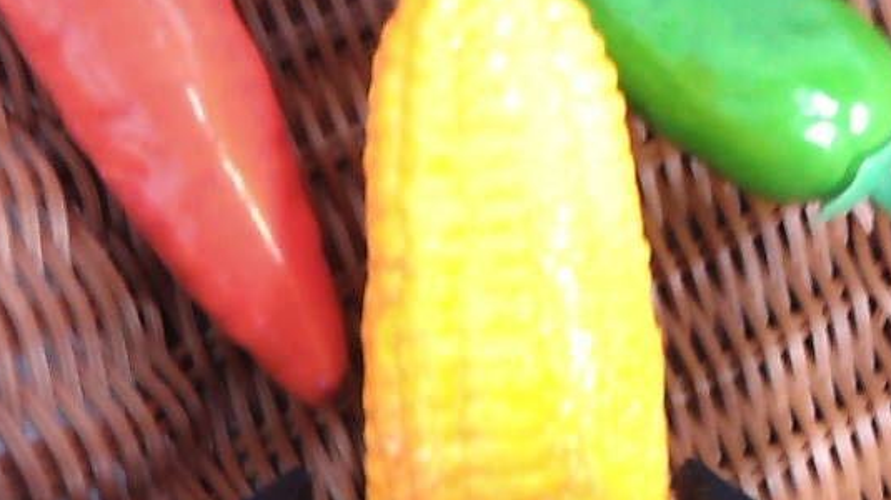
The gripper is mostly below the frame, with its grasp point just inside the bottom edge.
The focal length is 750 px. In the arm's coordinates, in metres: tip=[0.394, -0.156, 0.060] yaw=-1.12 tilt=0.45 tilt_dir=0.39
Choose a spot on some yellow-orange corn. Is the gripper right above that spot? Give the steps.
Yellow-orange corn: at (520, 404)
Spot straight below the gripper: (503, 484)
Error right in the image ≈ 0.002 m
Error up in the image ≈ 0.015 m
Image right, in the arm's axes = (cos(yaw), sin(yaw)) = (cos(-1.12), sin(-1.12)) = (0.436, -0.900)
Image up, in the arm's axes = (-sin(yaw), cos(yaw)) = (0.900, 0.436)
Move = error right · image right + error up · image up = 0.002 · (0.436, -0.900) + 0.015 · (0.900, 0.436) = (0.014, 0.005) m
Target = tip + move = (0.394, -0.156) + (0.014, 0.005) = (0.408, -0.151) m
Length of the move = √(0.014² + 0.005²) = 0.015 m
Lined up (within 0.02 m)? 0.015 < 0.02, so yes
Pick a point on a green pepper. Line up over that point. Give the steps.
Green pepper: at (733, 54)
Spot straight below the gripper: (503, 484)
Error right in the image ≈ 0.036 m
Error up in the image ≈ 0.068 m
Image right, in the arm's axes = (cos(yaw), sin(yaw)) = (cos(-1.12), sin(-1.12)) = (0.436, -0.900)
Image up, in the arm's axes = (-sin(yaw), cos(yaw)) = (0.900, 0.436)
Move = error right · image right + error up · image up = 0.036 · (0.436, -0.900) + 0.068 · (0.900, 0.436) = (0.077, -0.003) m
Target = tip + move = (0.394, -0.156) + (0.077, -0.003) = (0.471, -0.159) m
Length of the move = √(0.077² + (-0.003)²) = 0.077 m
Already lined up (within 0.02 m)? 0.077 ≥ 0.02, so no
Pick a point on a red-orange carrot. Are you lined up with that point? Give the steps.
Red-orange carrot: at (167, 135)
Spot straight below the gripper: (503, 484)
Error right in the image ≈ -0.054 m
Error up in the image ≈ 0.056 m
Image right, in the arm's axes = (cos(yaw), sin(yaw)) = (cos(-1.12), sin(-1.12)) = (0.436, -0.900)
Image up, in the arm's axes = (-sin(yaw), cos(yaw)) = (0.900, 0.436)
Move = error right · image right + error up · image up = -0.054 · (0.436, -0.900) + 0.056 · (0.900, 0.436) = (0.027, 0.073) m
Target = tip + move = (0.394, -0.156) + (0.027, 0.073) = (0.421, -0.083) m
Length of the move = √(0.027² + 0.073²) = 0.078 m
Lined up (within 0.02 m)? 0.078 ≥ 0.02, so no
